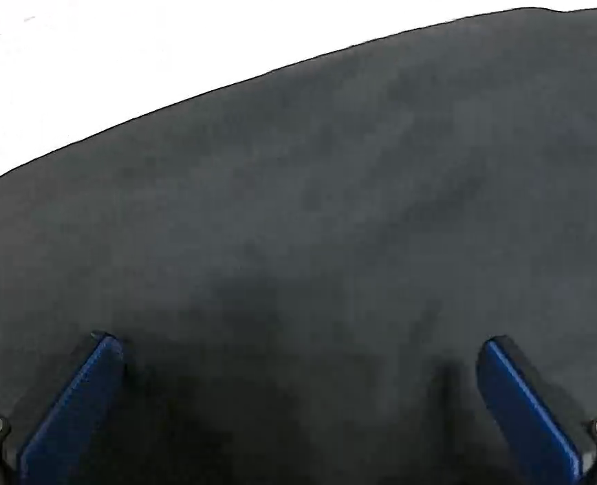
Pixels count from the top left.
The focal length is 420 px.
- Distance of pixel (187, 197) from the lens in inches? Answer in JSON.
- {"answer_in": 6.1}
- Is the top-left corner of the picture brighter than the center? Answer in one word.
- Yes
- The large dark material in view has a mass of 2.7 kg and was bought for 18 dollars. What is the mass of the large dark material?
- The large dark material has a mass of 2.7 kg.
- Where along the depth axis is pixel (351, 195), counting from the camera in inches? Answer in JSON.
- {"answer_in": 6.3}
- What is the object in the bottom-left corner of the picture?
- A blue and black gripper finger
- Let me know whether the point @ (379, 194) is farther from the camera than 8.4 in. Answer in JSON.
- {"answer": false}
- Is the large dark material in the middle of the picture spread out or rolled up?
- The dark material is spread out.
- Determine whether pixel (288, 84) or the point @ (187, 9) is closer to the camera. Answer in JSON.
- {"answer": "pixel (288, 84)"}
